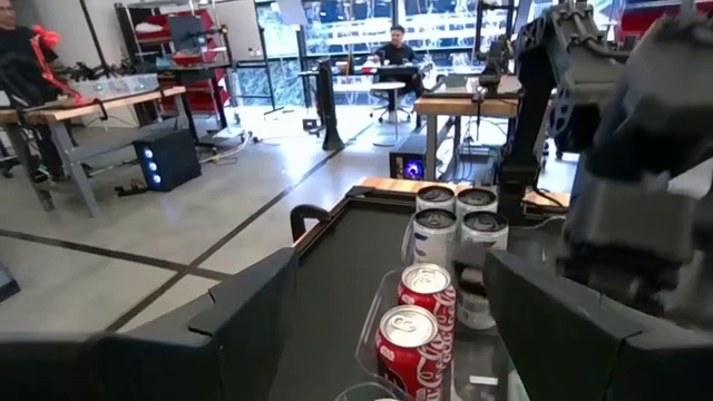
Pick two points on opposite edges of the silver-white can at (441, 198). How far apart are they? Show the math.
Real size ≈ 5.5 cm
Opposite edges: (417, 198), (455, 198)
Apparent size = 455 - 417 = 38 px
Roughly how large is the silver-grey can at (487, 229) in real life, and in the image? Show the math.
Real size ≈ 5.6 cm
Opposite edges: (460, 227), (508, 231)
Apparent size = sqrt((508 - 460)^2 + (231 - 227)^2) = 48 px
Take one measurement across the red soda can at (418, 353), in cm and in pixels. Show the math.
Real size ≈ 5.8 cm
Opposite edges: (378, 353), (441, 353)
Apparent size = 441 - 378 = 63 px
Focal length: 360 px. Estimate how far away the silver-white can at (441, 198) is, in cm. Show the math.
Distance from the camera = focal length * real size / apparent size = 360 * 5.5 / 38 = 52.1 cm
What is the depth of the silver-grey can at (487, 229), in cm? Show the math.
Distance from the camera = focal length * real size / apparent size = 360 * 5.6 / 48 = 42.0 cm
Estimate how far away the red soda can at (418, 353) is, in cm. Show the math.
Distance from the camera = focal length * real size / apparent size = 360 * 5.8 / 63 = 33.1 cm
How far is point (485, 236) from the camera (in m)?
0.434
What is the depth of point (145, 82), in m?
3.408
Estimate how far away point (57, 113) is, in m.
2.717
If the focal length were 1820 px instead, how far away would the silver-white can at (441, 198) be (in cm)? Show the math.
Distance from the camera = focal length * real size / apparent size = 1820 * 5.5 / 38 = 263.4 cm
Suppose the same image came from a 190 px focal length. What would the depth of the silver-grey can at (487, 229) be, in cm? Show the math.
Distance from the camera = focal length * real size / apparent size = 190 * 5.6 / 48 = 22.2 cm
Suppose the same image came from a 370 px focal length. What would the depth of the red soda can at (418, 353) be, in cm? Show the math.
Distance from the camera = focal length * real size / apparent size = 370 * 5.8 / 63 = 34.1 cm
